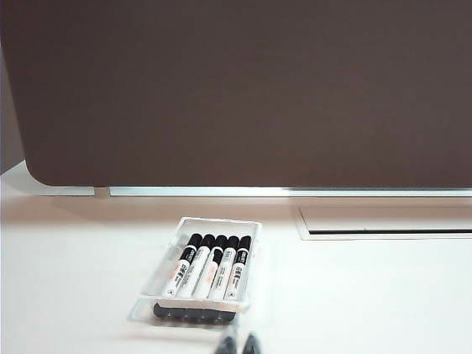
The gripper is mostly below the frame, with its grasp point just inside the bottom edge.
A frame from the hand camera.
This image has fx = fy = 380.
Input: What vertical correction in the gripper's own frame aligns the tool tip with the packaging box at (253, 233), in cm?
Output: Move the gripper 20.1 centimeters down.
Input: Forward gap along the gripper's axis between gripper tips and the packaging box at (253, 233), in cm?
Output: About 34.5 centimeters along the axis.
